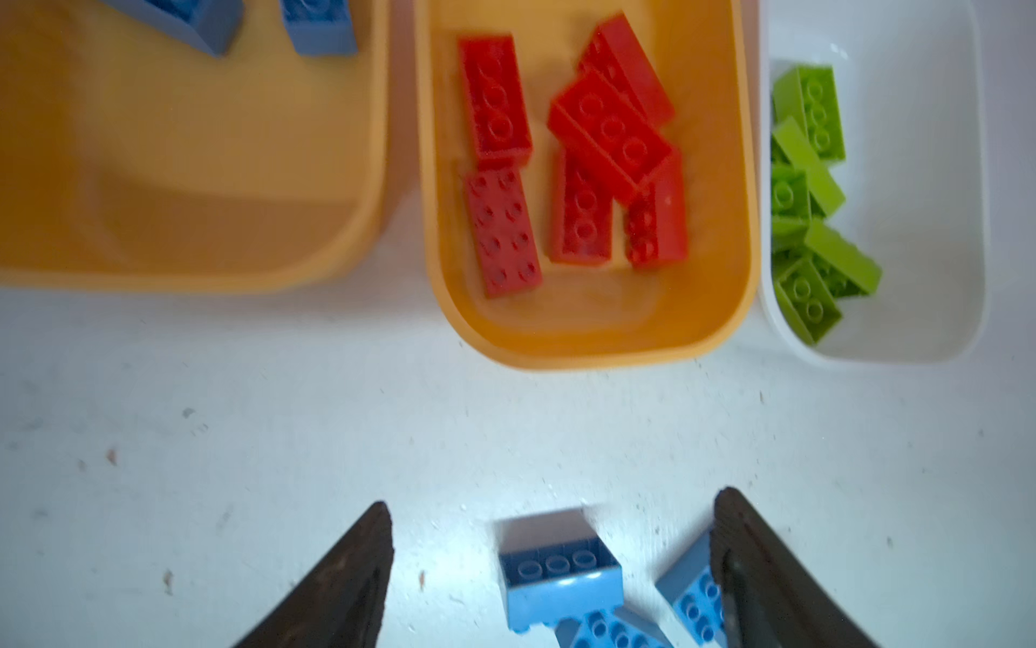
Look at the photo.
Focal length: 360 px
The blue brick near column 563, row 581 — how long is it (inches)? Number only. 2.5
The red lego near column 498, row 120 — how wide is it in reality (inches)? Number only. 1.2
In this picture, how far from the camera is the red lego near column 498, row 120 (inches)? Number only. 7.8
Which of these is closer to the viewer: the yellow tray near column 613, row 316 or the blue brick near column 563, row 581? blue brick
